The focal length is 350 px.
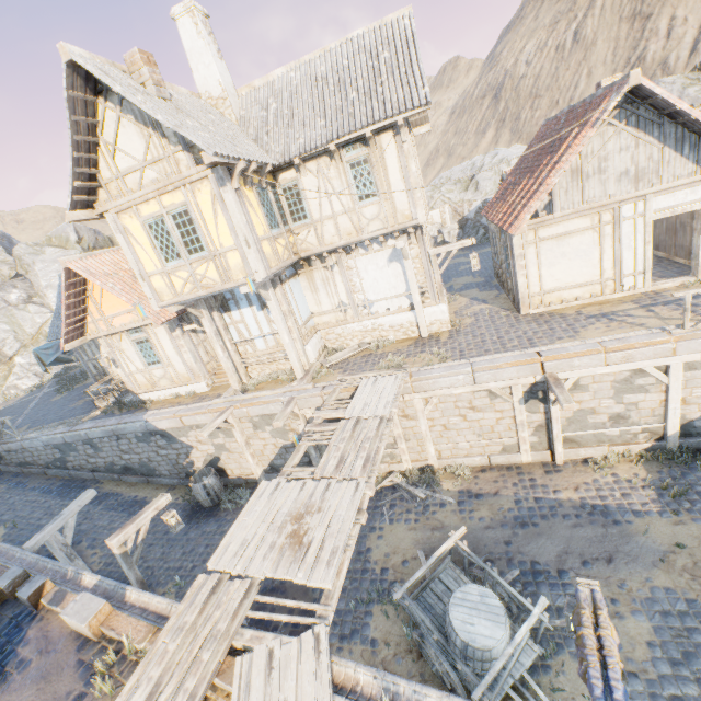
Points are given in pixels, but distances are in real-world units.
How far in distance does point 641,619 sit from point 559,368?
525cm

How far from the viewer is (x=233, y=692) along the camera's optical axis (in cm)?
423

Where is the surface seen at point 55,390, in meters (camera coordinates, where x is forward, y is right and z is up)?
(22.73, -19.15, -2.59)

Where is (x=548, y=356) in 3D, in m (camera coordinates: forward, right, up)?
(9.20, 5.19, -0.16)

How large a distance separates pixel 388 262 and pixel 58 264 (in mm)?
40095

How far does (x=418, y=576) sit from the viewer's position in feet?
21.4

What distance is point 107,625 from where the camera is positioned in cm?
568

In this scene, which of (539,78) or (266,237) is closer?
(266,237)

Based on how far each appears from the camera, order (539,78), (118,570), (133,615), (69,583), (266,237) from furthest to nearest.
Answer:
(539,78), (118,570), (266,237), (69,583), (133,615)

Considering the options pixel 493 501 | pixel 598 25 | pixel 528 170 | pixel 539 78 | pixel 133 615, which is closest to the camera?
pixel 133 615

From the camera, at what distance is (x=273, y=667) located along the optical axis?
4355 mm

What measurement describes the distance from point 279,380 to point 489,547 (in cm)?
859

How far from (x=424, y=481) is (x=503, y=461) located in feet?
8.15

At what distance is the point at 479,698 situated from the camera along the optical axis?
16.8ft

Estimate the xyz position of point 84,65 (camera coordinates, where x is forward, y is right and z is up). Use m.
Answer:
(7.74, -5.87, 6.30)

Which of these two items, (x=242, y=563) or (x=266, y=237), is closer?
(x=242, y=563)

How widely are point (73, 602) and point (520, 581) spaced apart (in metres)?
8.68

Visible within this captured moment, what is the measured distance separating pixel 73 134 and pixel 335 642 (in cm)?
1338

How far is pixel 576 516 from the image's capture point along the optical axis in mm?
8648

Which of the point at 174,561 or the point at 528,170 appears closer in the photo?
the point at 174,561

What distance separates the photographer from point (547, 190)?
32.4 feet

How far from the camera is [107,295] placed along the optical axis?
13.6 metres

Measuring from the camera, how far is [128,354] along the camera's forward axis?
14.9 metres
